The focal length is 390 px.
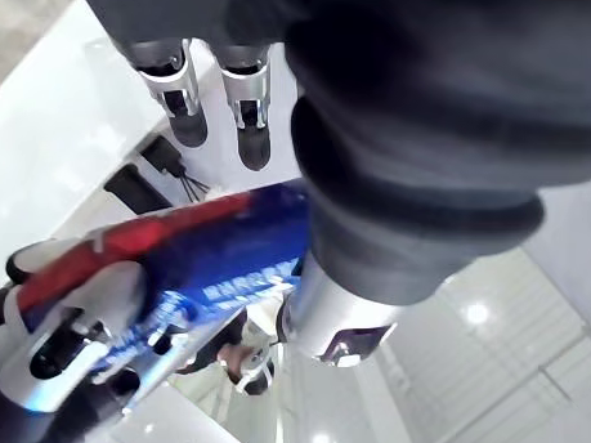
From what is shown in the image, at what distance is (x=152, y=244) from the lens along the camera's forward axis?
0.10 meters

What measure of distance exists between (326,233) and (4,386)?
77mm

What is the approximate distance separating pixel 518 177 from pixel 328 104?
0.03 metres

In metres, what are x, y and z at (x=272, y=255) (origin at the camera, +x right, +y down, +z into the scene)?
(-0.006, 0.009, 0.102)

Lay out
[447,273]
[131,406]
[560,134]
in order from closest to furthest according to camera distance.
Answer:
[560,134], [447,273], [131,406]

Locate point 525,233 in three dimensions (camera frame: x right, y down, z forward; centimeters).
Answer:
(4.2, 0.2, 7.1)

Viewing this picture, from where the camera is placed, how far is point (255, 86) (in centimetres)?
15.5

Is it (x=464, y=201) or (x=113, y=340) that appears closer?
(x=464, y=201)

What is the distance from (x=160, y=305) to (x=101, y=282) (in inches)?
0.61

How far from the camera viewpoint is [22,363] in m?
0.09

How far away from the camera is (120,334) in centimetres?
9.5

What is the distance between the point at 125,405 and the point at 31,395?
0.04 metres

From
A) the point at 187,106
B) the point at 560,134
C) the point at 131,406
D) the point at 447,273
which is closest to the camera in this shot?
the point at 560,134

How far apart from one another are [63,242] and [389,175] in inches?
4.22

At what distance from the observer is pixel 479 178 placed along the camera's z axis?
60mm

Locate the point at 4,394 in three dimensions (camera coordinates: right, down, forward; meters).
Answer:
(-0.063, 0.037, 0.085)

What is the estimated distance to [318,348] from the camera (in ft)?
0.37

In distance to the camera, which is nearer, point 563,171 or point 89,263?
point 563,171

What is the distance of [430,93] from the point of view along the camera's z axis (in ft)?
0.18

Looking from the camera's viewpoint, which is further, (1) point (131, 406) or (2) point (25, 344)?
(1) point (131, 406)

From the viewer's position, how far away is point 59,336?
8.6 cm

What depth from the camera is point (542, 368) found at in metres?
0.68
